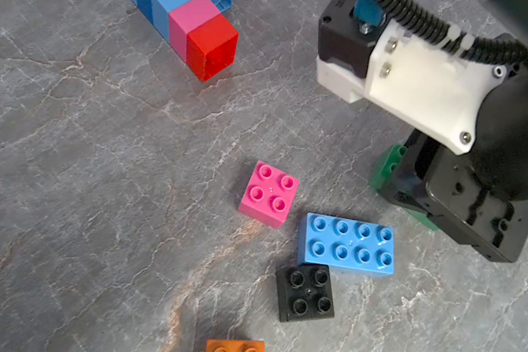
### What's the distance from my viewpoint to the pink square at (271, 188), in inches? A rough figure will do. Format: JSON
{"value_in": 10}

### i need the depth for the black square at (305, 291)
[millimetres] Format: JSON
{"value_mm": 243}

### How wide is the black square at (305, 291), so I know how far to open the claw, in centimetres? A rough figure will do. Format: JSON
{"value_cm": 3}

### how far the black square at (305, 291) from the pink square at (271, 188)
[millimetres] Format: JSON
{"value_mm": 67}

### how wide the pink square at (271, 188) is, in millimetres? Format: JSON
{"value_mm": 32}

